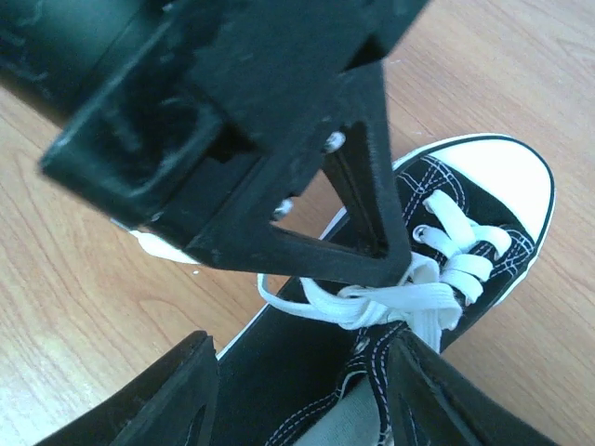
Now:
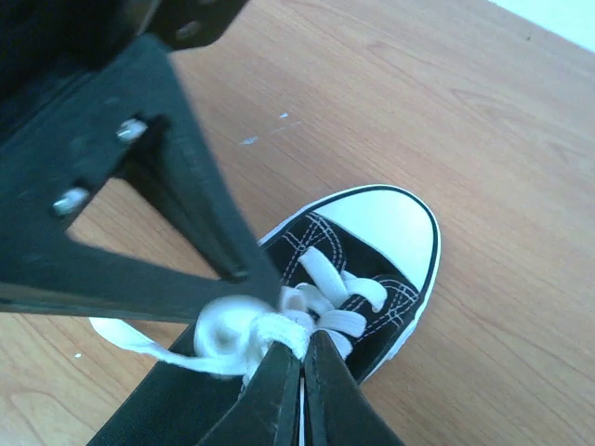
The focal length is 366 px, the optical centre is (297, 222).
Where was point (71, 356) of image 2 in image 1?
[189, 272]
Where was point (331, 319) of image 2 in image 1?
[460, 262]
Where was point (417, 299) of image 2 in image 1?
[532, 252]
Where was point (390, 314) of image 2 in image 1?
[506, 263]
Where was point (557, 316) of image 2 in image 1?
out of view
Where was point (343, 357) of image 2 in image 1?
[475, 297]
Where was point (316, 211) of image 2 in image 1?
[433, 155]
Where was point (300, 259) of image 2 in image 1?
[427, 202]
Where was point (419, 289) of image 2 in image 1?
[535, 242]
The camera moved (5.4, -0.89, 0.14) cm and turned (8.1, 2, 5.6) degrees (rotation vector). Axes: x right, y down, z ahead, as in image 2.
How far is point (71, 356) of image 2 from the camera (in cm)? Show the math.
Match in image 1: (189, 272)
Lens distortion: small
Without the rotation = (189, 272) rotated by (-8.1, -2, -5.6) degrees = (179, 338)
Parallax in x = 179 − 71 = 108 px
Pixels from centre = 179 − 297 = -118 px
Depth = (focal length × move right − pixels from centre × move ahead) ÷ parallax = (366 × 5.4 − (-118) × 0.14) ÷ 108 = (1976.4 − (-16.52)) ÷ 108 = 1992.92 ÷ 108 = 18.5 cm
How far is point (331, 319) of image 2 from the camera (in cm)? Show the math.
Match in image 1: (460, 262)
Lens distortion: small
Without the rotation = (460, 262) rotated by (-8.1, -2, -5.6) degrees = (454, 299)
Parallax in x = 454 − 331 = 123 px
Pixels from centre = 454 − 297 = 157 px
Depth = (focal length × move right − pixels from centre × move ahead) ÷ parallax = (366 × 5.4 − 157 × 0.14) ÷ 123 = (1976.4 − 21.98) ÷ 123 = 1954.42 ÷ 123 = 15.9 cm
